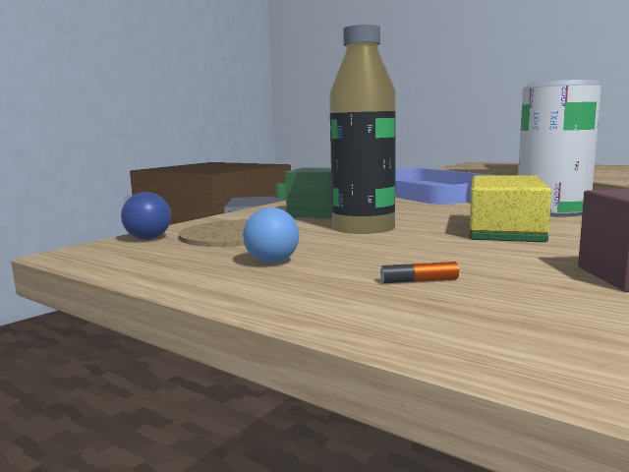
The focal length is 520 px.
I need to know: is the sponge @ (509, 208) over 1 m from the camera?
Answer:
Nope
Work out which of the ball @ (145, 215) and the battery @ (419, 272) is closer to the camera.
Answer:
The battery
From where this photo was taken, how far away is the bottle @ (363, 137)? No need to be exact.
Answer:
0.41 m
